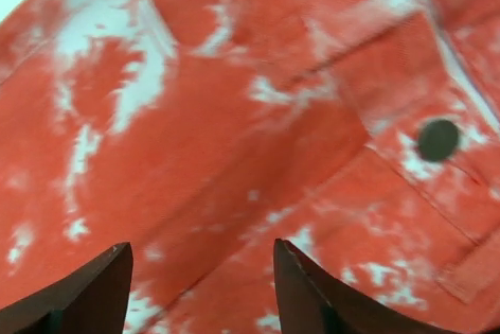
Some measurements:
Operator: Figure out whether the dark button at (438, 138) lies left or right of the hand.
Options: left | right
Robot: right
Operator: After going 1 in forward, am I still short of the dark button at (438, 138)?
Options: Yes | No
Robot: Yes
